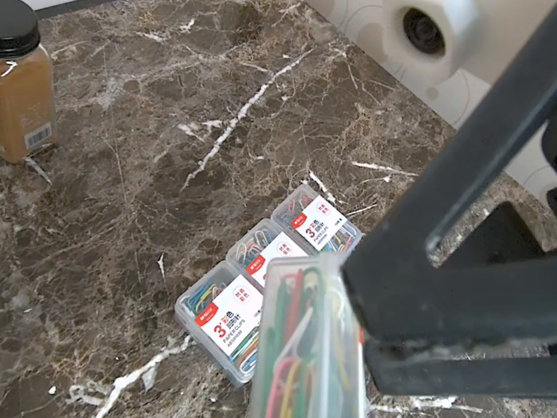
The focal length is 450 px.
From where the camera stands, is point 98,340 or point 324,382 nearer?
point 324,382

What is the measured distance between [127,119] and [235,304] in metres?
0.20

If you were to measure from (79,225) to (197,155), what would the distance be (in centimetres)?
11.7

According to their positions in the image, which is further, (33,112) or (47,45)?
(47,45)

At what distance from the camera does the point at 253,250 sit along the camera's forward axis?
34.7cm

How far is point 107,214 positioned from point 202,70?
19.4 centimetres

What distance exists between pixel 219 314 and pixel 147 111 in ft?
0.68

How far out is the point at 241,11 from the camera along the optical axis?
1.834 feet

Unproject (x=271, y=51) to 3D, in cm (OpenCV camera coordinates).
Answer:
(-0.7, -17.6, 53.3)

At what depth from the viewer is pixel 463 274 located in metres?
0.08

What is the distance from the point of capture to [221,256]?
1.189 feet

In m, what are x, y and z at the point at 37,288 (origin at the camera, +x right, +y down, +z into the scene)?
(-0.160, 0.049, 0.306)

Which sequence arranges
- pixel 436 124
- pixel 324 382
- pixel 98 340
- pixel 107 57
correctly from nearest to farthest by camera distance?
1. pixel 324 382
2. pixel 98 340
3. pixel 107 57
4. pixel 436 124

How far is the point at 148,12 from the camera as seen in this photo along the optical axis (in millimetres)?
501

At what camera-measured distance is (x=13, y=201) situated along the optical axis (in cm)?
33.4

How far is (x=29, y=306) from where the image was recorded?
299 mm

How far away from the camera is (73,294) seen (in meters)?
0.31

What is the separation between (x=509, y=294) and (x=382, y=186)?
0.40 meters

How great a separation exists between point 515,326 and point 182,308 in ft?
0.86

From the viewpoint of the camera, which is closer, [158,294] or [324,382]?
[324,382]

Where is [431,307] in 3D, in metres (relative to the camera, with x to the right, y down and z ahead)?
(0.026, 0.016, 0.076)

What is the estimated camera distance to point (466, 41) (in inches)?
5.89

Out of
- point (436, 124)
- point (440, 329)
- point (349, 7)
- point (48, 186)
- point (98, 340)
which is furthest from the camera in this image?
point (349, 7)
